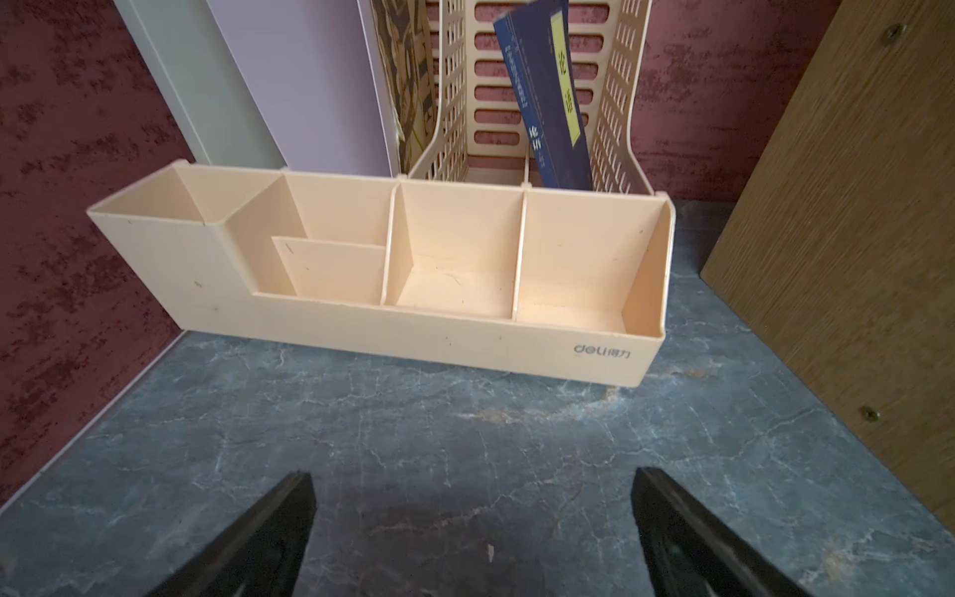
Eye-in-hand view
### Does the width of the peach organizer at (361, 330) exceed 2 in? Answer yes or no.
yes

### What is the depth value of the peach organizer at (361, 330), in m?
0.21 m

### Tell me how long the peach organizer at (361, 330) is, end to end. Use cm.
32 cm

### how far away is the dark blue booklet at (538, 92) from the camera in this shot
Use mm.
227 mm

